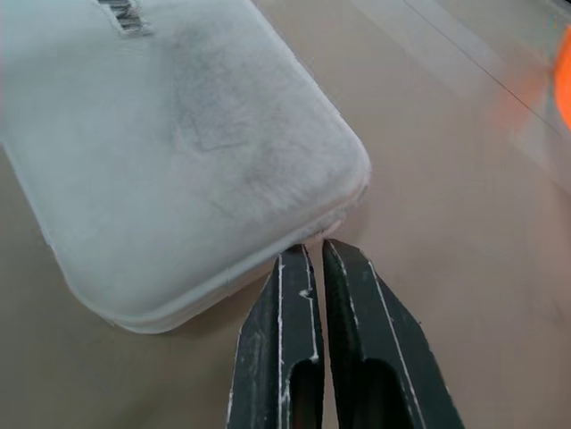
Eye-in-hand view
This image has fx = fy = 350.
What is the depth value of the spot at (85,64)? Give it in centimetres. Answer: 10.4 centimetres
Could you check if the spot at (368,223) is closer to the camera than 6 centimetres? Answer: No
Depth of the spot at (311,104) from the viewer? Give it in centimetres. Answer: 10.9 centimetres
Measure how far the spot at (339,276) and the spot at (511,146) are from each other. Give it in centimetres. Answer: 14.9 centimetres
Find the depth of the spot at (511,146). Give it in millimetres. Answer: 174 millimetres
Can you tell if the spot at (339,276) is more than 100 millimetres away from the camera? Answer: No
